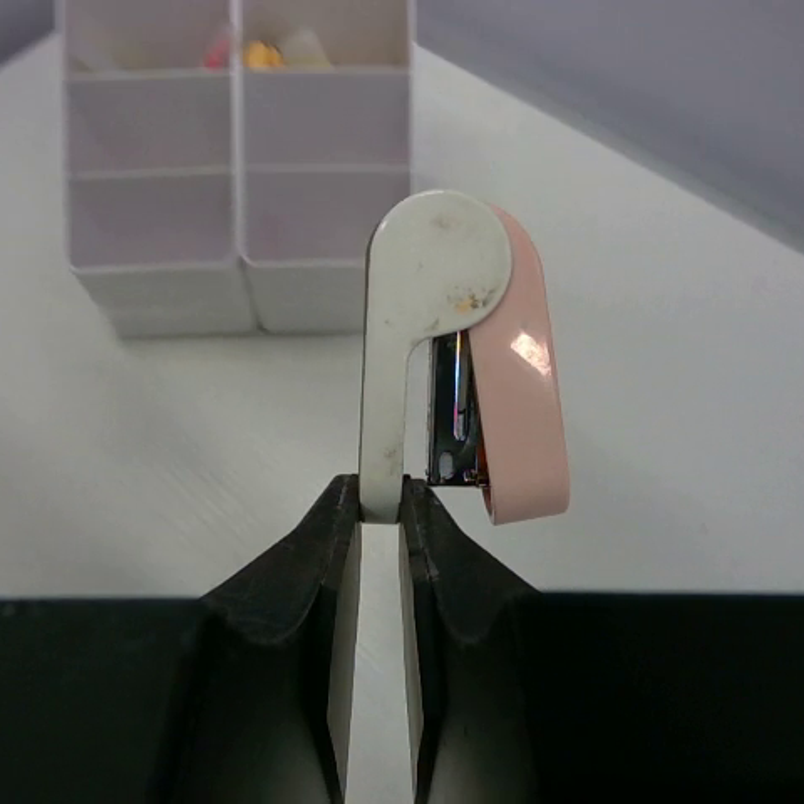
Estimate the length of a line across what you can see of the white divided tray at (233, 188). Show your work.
Real span ≈ 18.6 cm
Edges: (66, 168), (409, 168)
Span in pixels = 409 - 66 = 343 px
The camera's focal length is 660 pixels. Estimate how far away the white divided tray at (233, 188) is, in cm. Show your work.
Distance from the camera = focal length · real span / span in pixels = 660 · 18.6 / 343 = 35.8 cm
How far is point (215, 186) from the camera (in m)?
0.350
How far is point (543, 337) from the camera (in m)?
0.125
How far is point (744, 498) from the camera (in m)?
0.359
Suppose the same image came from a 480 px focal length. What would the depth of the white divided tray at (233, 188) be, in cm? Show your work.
Distance from the camera = focal length · real span / span in pixels = 480 · 18.6 / 343 = 26.0 cm
